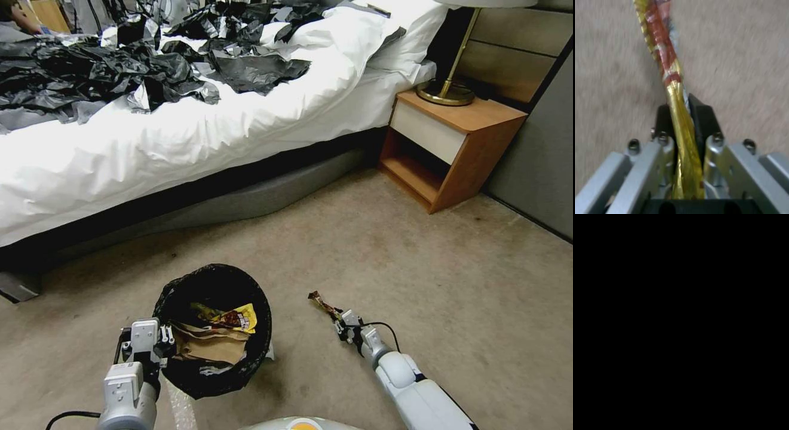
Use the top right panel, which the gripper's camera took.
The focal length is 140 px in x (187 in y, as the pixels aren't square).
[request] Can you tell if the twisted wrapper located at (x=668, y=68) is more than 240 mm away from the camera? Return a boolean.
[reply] false
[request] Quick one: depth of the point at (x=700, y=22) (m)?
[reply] 0.206
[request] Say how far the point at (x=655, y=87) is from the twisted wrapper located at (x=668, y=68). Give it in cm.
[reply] 5.4
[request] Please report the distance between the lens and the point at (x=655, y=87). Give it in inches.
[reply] 6.1
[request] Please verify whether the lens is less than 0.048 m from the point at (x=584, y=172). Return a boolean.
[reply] false
